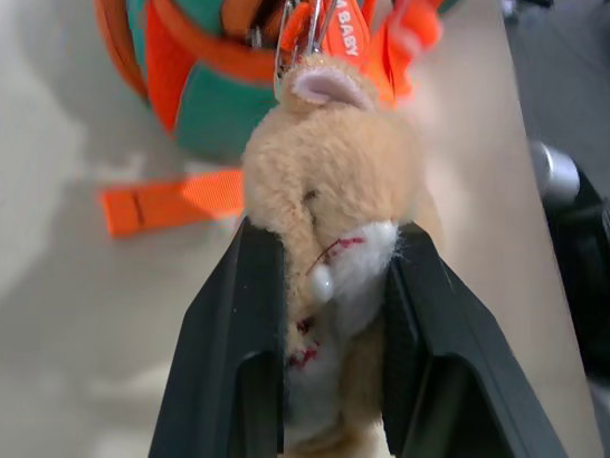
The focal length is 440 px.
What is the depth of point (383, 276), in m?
0.07
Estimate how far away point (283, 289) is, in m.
0.07
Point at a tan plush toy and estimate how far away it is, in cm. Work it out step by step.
Location: (326, 207)
Edge pixels: (314, 56), (375, 419)
Size in the image = sqrt((375 - 314)^2 + (419 - 56)^2) = 368 px
Real size ≈ 6.5 cm
Depth = focal length * real size / size in the image = 440 * 6.5 / 368 = 7.8 cm
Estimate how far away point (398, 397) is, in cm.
6.8
